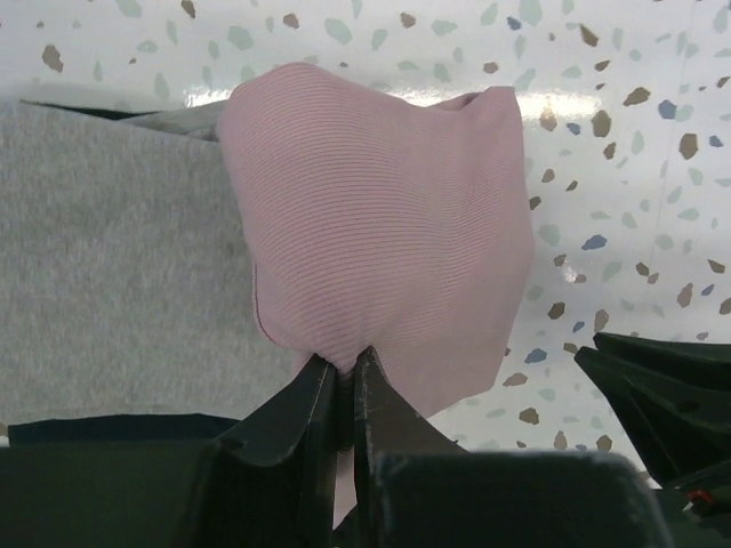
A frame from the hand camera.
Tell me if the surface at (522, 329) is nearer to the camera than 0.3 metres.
No.

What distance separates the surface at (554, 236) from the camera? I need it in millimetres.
344 millimetres.

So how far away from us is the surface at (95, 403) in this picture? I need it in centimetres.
32.8 centimetres.

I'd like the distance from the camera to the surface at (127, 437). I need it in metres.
0.342 metres.

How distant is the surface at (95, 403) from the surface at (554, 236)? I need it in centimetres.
37.0 centimetres.

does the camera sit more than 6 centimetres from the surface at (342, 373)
Yes.

